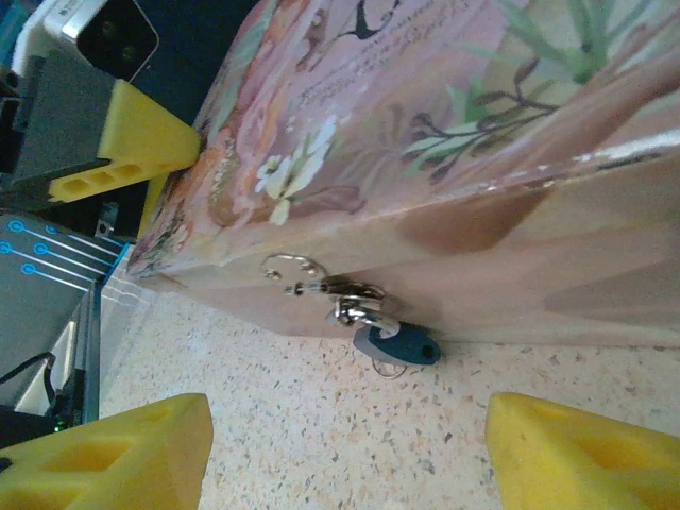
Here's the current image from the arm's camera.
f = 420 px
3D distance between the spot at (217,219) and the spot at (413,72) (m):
0.073
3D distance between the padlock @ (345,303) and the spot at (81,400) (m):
0.444
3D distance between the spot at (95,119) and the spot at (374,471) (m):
0.170
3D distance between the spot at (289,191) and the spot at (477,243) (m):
0.051
